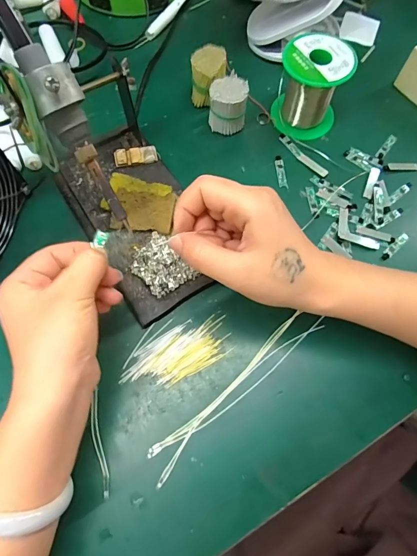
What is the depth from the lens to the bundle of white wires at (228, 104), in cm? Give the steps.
Edges: (232, 72), (230, 135)
Real span parallel to the image plane ≈ 6.5 cm
Span in pixels = sqrt((232 - 230)^2 + (135 - 72)^2) = 63 px
Focal length ≈ 360 px
Depth = focal length * real span / span in pixels = 360 * 6.5 / 63 = 37.1 cm
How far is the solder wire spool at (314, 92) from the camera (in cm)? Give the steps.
Edges: (331, 35), (288, 136)
Real span parallel to the image plane ≈ 11.1 cm
Span in pixels = sqrt((331 - 288)^2 + (136 - 35)^2) = 110 px
Depth = focal length * real span / span in pixels = 360 * 11.1 / 110 = 36.3 cm
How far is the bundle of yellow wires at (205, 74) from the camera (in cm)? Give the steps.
Edges: (206, 44), (207, 107)
Real span parallel to the image plane ≈ 6.6 cm
Span in pixels = sqrt((207 - 206)^2 + (107 - 44)^2) = 63 px
Depth = focal length * real span / span in pixels = 360 * 6.6 / 63 = 37.7 cm
